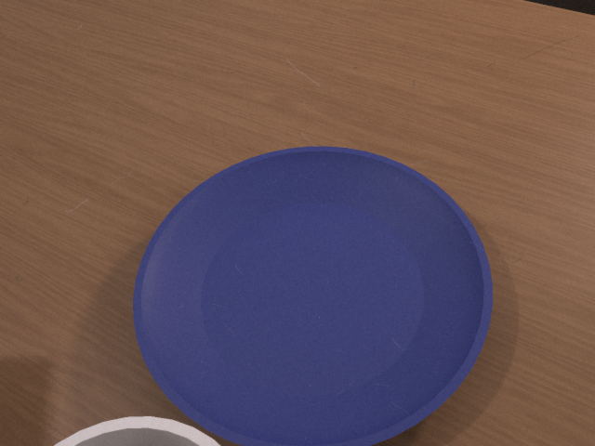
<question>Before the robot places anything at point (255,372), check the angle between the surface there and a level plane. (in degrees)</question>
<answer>0</answer>
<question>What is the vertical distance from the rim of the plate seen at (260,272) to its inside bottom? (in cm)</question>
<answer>1.3</answer>
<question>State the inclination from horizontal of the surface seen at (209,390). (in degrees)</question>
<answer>29</answer>
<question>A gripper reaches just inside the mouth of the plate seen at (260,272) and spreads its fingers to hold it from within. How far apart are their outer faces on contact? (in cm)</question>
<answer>14.7</answer>
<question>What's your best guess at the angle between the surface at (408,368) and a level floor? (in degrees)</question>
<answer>26</answer>
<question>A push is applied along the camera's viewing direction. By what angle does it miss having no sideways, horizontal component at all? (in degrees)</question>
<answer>38</answer>
